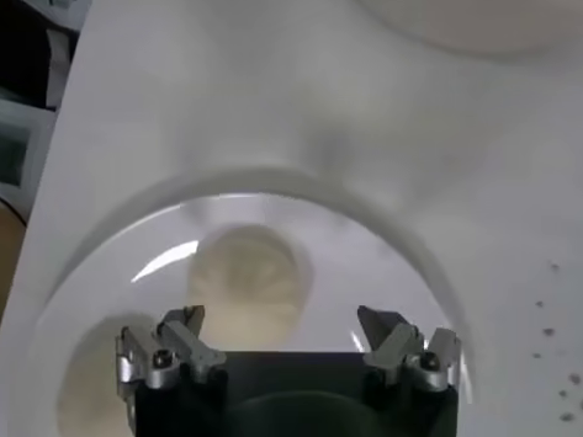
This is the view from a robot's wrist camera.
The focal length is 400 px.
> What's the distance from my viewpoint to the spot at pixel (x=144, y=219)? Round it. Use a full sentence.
Along the camera's viewing axis, the spot at pixel (x=144, y=219) is 11 inches out.
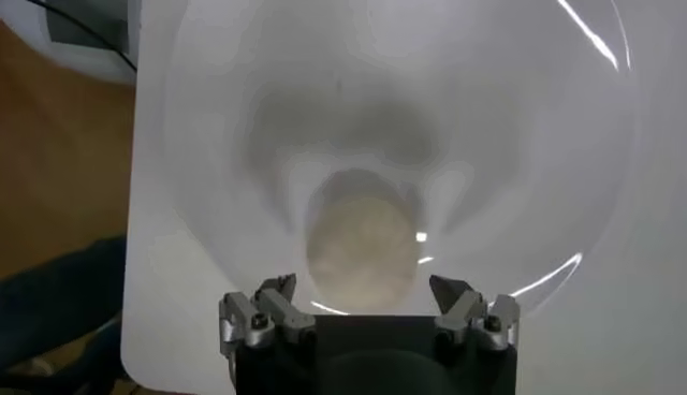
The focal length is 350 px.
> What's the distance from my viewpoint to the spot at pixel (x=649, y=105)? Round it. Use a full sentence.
Along the camera's viewing axis, the spot at pixel (x=649, y=105) is 10 inches out.
